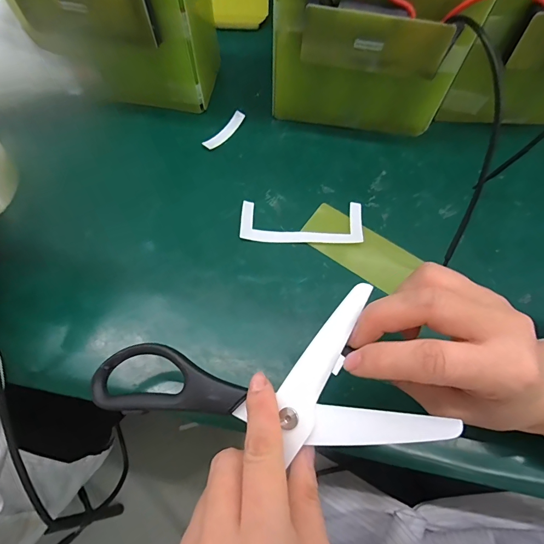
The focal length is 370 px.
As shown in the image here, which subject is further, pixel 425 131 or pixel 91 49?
pixel 425 131

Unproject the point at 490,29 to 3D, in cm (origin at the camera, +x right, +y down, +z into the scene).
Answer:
(15.5, -17.3, 26.2)

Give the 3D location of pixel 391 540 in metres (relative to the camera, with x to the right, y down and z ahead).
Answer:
(0.092, 0.206, 0.280)

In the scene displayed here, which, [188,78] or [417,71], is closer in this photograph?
[417,71]

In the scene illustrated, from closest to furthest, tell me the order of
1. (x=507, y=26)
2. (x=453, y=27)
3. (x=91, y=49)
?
(x=453, y=27), (x=507, y=26), (x=91, y=49)

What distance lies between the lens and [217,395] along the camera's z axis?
18.8 cm

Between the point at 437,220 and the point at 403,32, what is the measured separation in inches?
5.49

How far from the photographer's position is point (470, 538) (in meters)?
0.300

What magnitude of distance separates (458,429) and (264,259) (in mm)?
174

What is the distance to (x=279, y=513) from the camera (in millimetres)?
138

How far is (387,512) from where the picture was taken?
0.340 m

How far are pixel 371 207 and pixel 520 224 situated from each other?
0.399 feet

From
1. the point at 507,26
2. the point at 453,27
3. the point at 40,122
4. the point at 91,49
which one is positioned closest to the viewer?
the point at 453,27

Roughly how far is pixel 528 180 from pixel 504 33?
119 millimetres

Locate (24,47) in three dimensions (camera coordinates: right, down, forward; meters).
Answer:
(-0.206, -0.187, 0.309)

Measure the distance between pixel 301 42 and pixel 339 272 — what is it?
0.547 ft

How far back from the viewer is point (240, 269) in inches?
11.20

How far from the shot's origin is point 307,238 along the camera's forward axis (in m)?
0.293

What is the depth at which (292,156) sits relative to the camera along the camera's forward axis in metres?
0.327

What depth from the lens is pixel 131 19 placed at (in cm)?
26.2

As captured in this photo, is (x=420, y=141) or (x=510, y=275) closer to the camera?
(x=510, y=275)

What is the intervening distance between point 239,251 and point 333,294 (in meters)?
0.080

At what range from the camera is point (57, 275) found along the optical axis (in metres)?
0.277
